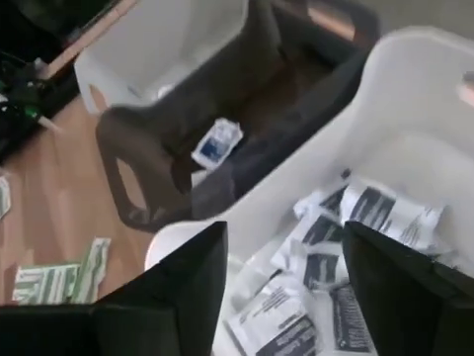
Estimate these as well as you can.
Q: left/right distance from the fingertips to the white bin at 463,147
No need to be exact.
A: Right: 114 millimeters
Q: left/right distance from the fingertips to the thin white packet at 404,219
No need to be exact.
A: Right: 75 millimeters
Q: Project the fingertip-to-thin white packet at 404,219 vector onto the approach axis: how long is it? No need to be exact.
A: Approx. 72 millimeters
Q: Along the approach axis only, how far from the fingertips to the white bin at 463,147? No need to be exact.
A: Approx. 92 millimeters
